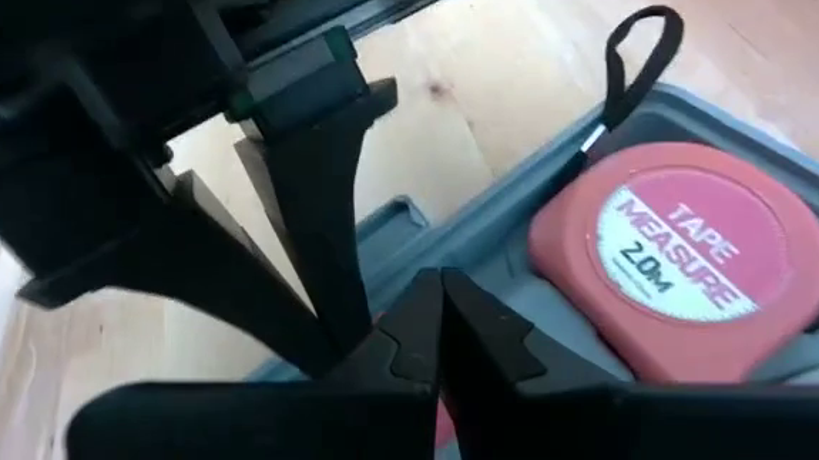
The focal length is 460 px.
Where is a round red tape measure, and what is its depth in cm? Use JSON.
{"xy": [680, 244], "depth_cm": 12.1}
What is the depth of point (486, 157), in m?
0.168
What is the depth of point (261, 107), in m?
0.086
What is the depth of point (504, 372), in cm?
6.1
